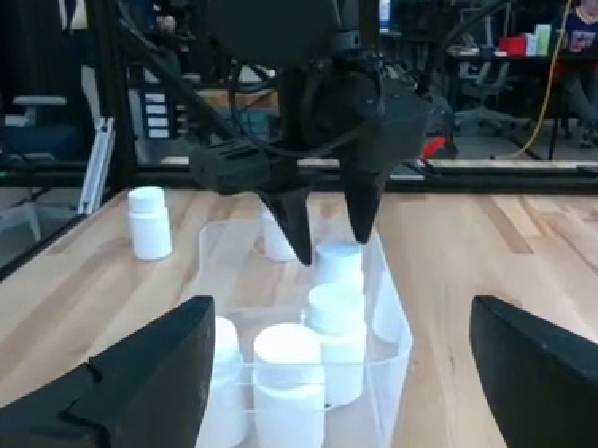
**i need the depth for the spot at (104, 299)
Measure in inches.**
~18.3 inches.

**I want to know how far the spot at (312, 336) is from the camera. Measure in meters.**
~0.275 meters.

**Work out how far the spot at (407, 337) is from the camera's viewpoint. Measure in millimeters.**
~254 millimeters.

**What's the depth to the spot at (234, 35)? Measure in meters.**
~0.249 meters.

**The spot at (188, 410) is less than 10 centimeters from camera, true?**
Yes.

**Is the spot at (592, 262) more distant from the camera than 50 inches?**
No.

